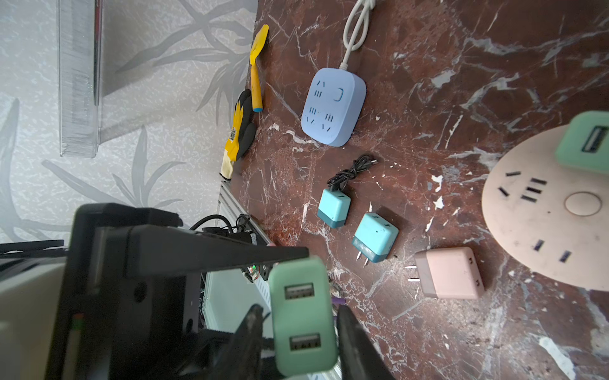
The camera sees the plug seen at column 303, row 315 at a depth of 3.4 inches.
